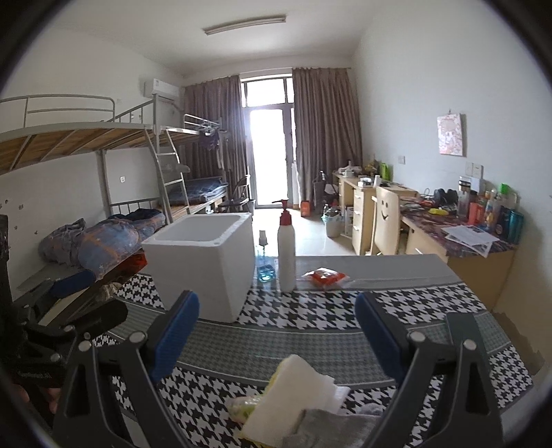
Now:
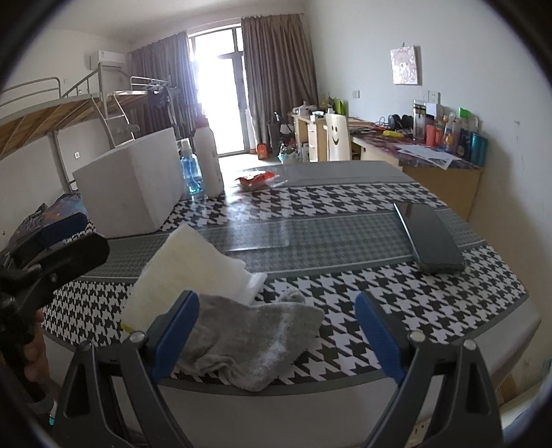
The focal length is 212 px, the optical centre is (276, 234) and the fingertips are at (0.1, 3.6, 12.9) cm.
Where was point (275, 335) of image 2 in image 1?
[359, 436]
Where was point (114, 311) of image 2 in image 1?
[202, 404]
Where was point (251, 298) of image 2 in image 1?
[338, 407]
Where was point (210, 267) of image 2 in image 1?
[311, 386]
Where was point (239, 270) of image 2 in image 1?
[329, 385]
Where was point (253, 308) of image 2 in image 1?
[342, 417]
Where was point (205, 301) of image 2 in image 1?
[310, 415]
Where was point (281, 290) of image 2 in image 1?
[360, 400]
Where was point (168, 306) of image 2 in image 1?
[285, 424]
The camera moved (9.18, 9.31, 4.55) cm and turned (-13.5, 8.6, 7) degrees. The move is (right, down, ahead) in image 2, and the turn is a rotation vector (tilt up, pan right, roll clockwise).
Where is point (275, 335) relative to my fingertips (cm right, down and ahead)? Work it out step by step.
In image 1: (359, 436)
Lens distortion: too large to triangulate
Depth ≈ 15.6 cm
Right of the camera ≈ 0.0 cm
Down from the camera ≈ 8.1 cm
From the fingertips = (right, down, depth) − fingertips = (0.0, 8.1, 15.6) − (0.1, 3.6, 12.9) = (-0.1, 4.5, 2.7) cm
Would the fingertips close on that exact spot? no
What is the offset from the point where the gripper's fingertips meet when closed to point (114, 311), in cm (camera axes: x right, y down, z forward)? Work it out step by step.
In image 1: (202, 404)
Lens distortion: too large to triangulate
Depth ≈ 19.2 cm
Right of the camera ≈ -20.0 cm
Down from the camera ≈ 9.5 cm
From the fingertips = (right, down, depth) − fingertips = (-20.0, 9.5, 19.2) − (0.1, 3.6, 12.9) = (-20.1, 5.9, 6.3) cm
Would the fingertips close on that exact spot? no
